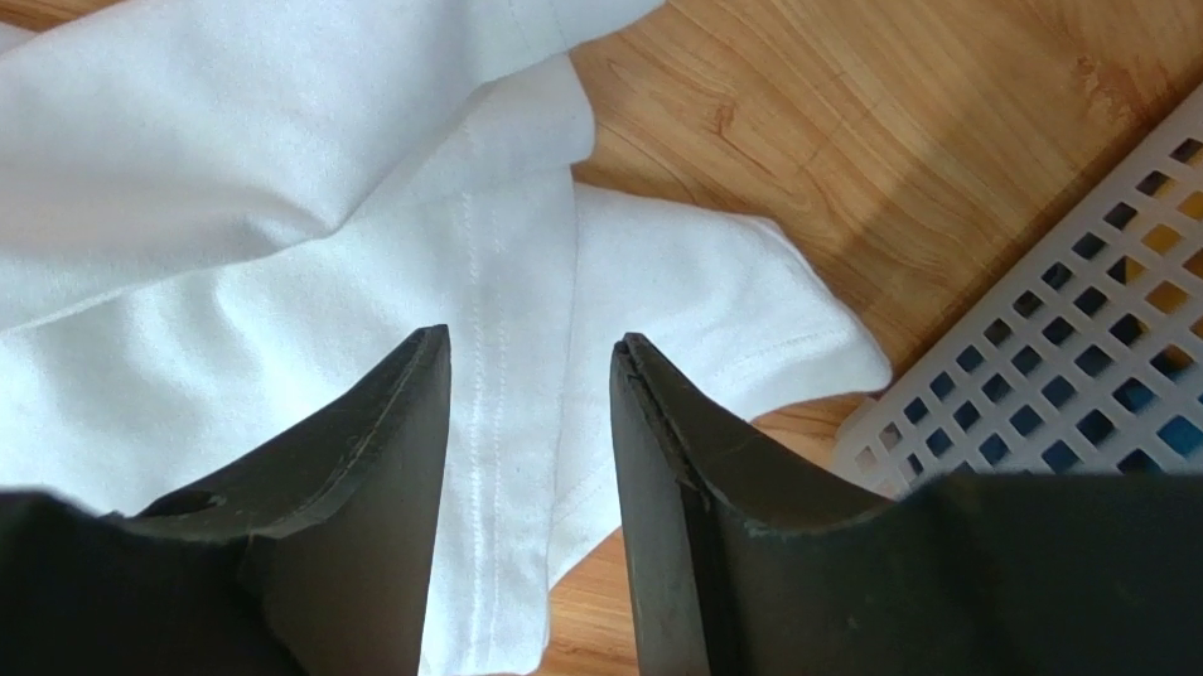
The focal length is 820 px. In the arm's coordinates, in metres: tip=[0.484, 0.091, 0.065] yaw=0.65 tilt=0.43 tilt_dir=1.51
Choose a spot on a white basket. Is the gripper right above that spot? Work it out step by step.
White basket: at (1143, 357)
Where the gripper would land: (482, 245)
Offset right in the image ≈ 0.138 m
Offset up in the image ≈ -0.025 m
Image right, in the arm's axes = (cos(yaw), sin(yaw)) = (cos(0.65), sin(0.65)) = (0.796, 0.605)
Image up, in the arm's axes = (-sin(yaw), cos(yaw)) = (-0.605, 0.796)
Move = offset right · image right + offset up · image up = 0.138 · (0.796, 0.605) + (-0.025) · (-0.605, 0.796) = (0.125, 0.064) m
New position = tip + move = (0.484, 0.091) + (0.125, 0.064) = (0.609, 0.155) m
Distance to move = √(0.125² + 0.064²) = 0.140 m
Lined up (within 0.02 m)? 0.140 ≥ 0.02, so no
